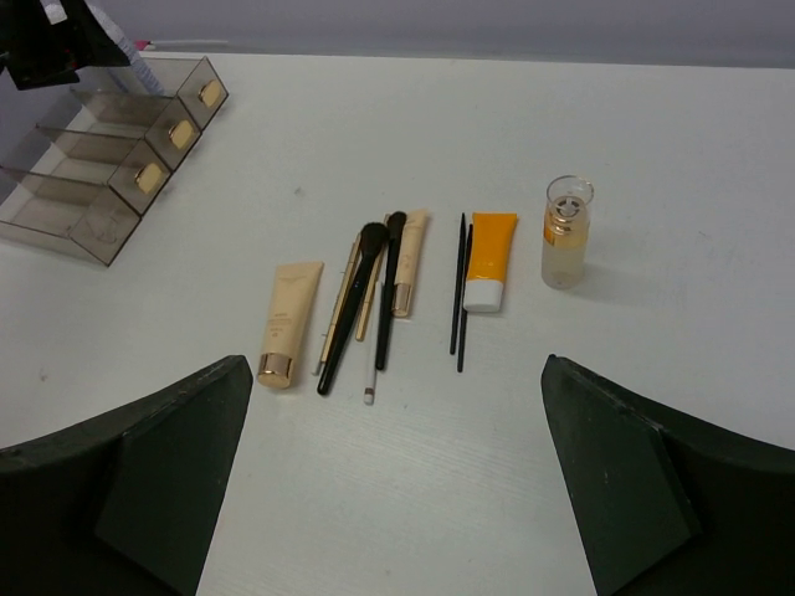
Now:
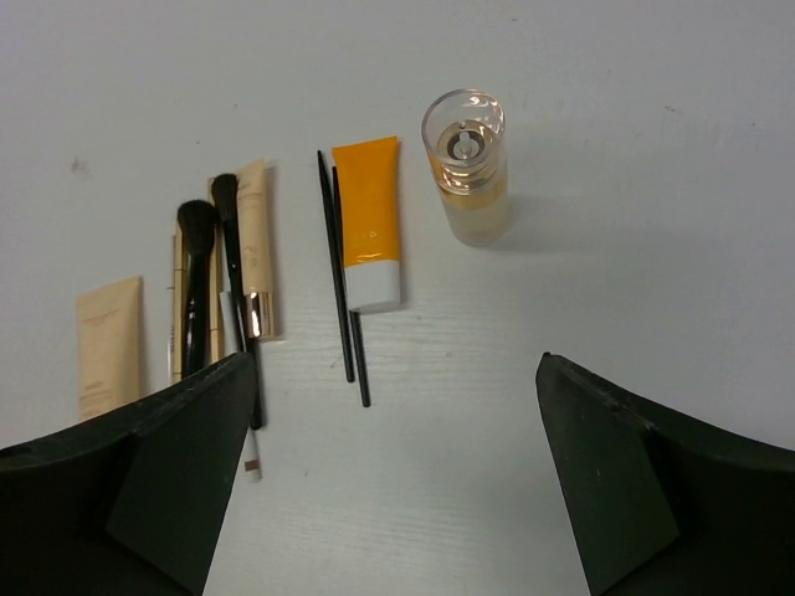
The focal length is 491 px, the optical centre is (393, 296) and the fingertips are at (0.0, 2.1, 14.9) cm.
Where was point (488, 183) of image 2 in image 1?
[577, 233]
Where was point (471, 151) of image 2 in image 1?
[570, 212]
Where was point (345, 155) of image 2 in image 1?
[481, 218]
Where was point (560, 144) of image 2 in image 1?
[625, 240]
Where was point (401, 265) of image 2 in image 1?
[504, 288]
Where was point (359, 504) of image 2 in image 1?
[439, 434]
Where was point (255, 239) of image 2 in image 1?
[411, 252]
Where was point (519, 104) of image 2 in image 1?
[601, 212]
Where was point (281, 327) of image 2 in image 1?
[411, 311]
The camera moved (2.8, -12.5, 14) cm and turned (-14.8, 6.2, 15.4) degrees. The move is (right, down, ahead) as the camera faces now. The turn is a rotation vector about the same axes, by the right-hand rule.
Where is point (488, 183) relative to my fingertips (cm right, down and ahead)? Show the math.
Match in image 1: (577, 233)
Lens distortion: small
Without the rotation = (577, 233) rotated by (14.8, -6.2, -15.4) degrees = (490, 59)
Shift in y = 59 − 183 = -124 px
Pixels from centre = 59 − 296 = -237 px
Depth = (focal length × move down − pixels from centre × move ahead) ÷ shift = (491 × (-12.5) − (-237) × 14) ÷ (-124) = (-6137.5 − (-3318)) ÷ (-124) = -2819.5 ÷ (-124) = 22.7 cm
Right of the camera = (x − centre x) × depth ÷ focal length = (488 − 393) × 22.7 ÷ 491 = 4.4 cm
Down from the camera = (y − centre y) × depth ÷ focal length = (183 − 296) × 22.7 ÷ 491 = -5.2 cm
From the fingertips = (right, down, depth) − fingertips = (4.4, -5.2, 22.7) − (0.0, 2.1, 14.9) = (4.4, -7.3, 7.8) cm
Between the fingers? no
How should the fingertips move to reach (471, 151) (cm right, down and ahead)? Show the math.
Match in image 1: (570, 212)
Lens distortion: small
Without the rotation = (570, 212) rotated by (14.8, -6.2, -15.4) degrees = (478, 37)
Shift in y = 37 − 151 = -114 px
Pixels from centre = 37 − 296 = -259 px
Depth = (focal length × move down − pixels from centre × move ahead) ÷ shift = (491 × (-12.5) − (-259) × 14) ÷ (-114) = (-6137.5 − (-3626)) ÷ (-114) = -2511.5 ÷ (-114) = 22.0 cm
Right of the camera = (x − centre x) × depth ÷ focal length = (471 − 393) × 22.0 ÷ 491 = 3.5 cm
Down from the camera = (y − centre y) × depth ÷ focal length = (151 − 296) × 22.0 ÷ 491 = -6.5 cm
From the fingertips = (right, down, depth) − fingertips = (3.5, -6.5, 22.0) − (0.0, 2.1, 14.9) = (3.5, -8.6, 7.1) cm
Between the fingers? no
